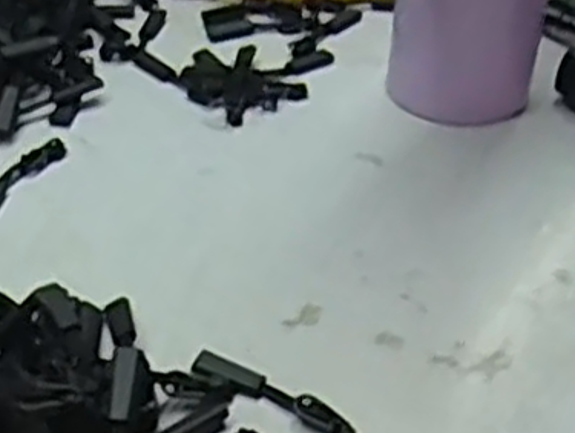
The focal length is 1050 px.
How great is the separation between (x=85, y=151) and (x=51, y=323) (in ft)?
0.404

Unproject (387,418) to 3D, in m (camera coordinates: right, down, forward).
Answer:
(0.031, 0.063, 0.328)

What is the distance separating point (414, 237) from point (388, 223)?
0.012 m

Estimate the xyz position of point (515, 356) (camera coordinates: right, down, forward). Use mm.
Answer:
(76, 47, 352)

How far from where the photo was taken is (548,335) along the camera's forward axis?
0.362 metres

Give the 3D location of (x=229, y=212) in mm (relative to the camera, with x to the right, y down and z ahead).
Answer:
(-23, -2, 409)

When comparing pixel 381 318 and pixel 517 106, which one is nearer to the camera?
pixel 381 318

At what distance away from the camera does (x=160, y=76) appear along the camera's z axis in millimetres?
485

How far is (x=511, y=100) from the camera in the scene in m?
0.475

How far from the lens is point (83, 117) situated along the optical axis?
458mm

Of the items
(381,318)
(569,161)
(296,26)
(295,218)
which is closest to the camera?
(381,318)

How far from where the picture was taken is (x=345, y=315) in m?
0.364

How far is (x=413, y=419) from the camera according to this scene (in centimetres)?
33.0

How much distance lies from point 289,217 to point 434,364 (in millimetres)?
87

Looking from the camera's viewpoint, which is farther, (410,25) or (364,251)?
(410,25)

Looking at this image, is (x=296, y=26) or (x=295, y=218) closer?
(x=295, y=218)

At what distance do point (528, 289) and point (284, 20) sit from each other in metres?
0.214

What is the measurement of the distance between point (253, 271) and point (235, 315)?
25 mm

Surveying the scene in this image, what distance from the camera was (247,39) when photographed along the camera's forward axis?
0.513 meters

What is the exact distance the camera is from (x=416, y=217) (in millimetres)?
406

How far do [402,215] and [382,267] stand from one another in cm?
3.0

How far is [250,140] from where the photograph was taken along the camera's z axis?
44.6 cm

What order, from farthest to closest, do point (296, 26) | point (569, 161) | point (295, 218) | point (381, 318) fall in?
point (296, 26)
point (569, 161)
point (295, 218)
point (381, 318)
